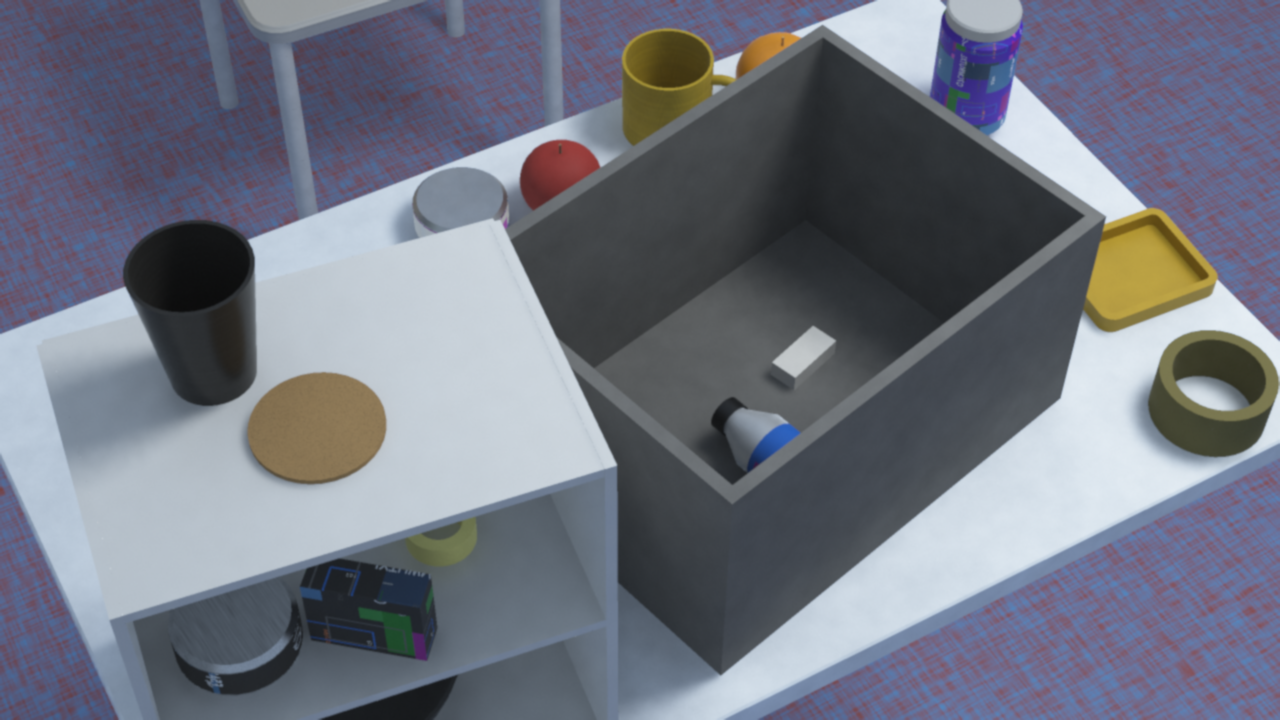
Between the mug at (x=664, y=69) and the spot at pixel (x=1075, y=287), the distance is 0.51 metres.
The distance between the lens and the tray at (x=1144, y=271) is 1.86 metres.
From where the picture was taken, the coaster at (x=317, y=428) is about 1.31 metres away.
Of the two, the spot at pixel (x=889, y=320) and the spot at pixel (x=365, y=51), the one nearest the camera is the spot at pixel (x=889, y=320).
